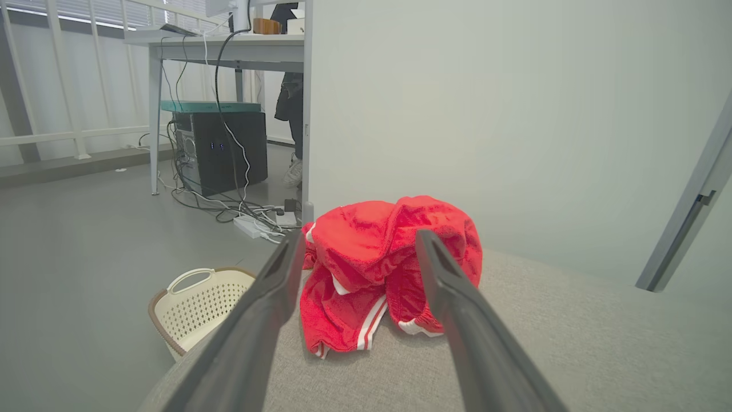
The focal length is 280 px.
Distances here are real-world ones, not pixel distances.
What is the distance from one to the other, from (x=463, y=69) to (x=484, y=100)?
0.295ft

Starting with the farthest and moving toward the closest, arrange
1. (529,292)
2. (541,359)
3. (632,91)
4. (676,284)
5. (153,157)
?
(153,157) → (676,284) → (632,91) → (529,292) → (541,359)

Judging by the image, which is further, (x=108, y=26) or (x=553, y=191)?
(x=108, y=26)

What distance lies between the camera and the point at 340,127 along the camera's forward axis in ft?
2.77

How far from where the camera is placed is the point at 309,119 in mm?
873

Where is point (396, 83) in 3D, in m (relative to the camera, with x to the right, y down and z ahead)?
(0.083, -0.308, 0.743)

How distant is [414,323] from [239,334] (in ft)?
0.78

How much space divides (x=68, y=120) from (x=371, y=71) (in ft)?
5.93

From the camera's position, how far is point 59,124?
1.45 meters

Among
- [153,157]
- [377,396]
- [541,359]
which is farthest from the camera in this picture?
[153,157]

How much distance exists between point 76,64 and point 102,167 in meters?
0.62

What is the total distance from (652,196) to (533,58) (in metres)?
0.40

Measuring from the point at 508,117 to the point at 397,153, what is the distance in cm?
28.9

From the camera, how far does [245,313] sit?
2.90 inches

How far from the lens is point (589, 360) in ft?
0.90

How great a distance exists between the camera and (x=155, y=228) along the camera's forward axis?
123.8 cm

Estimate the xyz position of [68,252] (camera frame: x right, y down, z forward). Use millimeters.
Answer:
(-1119, 195, 1021)

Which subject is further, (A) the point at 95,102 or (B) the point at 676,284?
(A) the point at 95,102

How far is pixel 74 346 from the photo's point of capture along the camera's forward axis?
2.233 ft

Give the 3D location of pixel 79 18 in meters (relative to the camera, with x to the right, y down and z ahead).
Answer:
(-1.476, -0.945, 1.359)

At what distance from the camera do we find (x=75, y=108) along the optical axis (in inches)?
58.60

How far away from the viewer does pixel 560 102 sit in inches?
24.56

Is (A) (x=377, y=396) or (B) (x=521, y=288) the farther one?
(B) (x=521, y=288)
